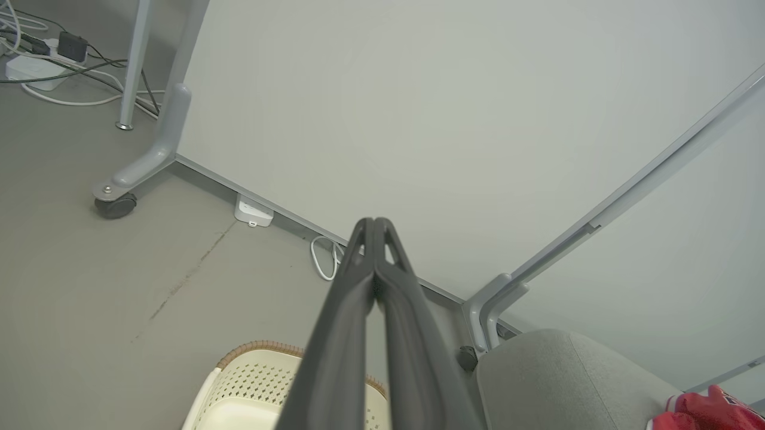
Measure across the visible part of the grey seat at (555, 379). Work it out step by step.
True size: about 38.4 cm
Edges: (476, 379), (660, 379)
Size in pixels = 660 - 476 = 184 px
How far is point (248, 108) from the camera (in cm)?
62.3
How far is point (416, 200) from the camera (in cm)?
73.3
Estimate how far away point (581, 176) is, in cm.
68.6
